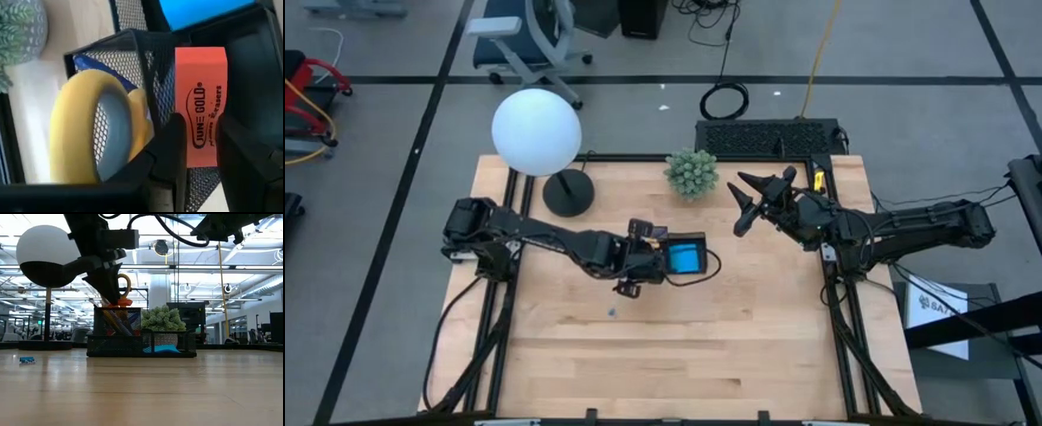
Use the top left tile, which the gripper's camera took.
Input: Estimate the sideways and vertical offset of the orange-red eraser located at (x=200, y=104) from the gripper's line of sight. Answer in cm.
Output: right: 0.1cm, then up: 1.0cm
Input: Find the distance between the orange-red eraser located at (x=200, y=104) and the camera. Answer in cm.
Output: 10.3cm
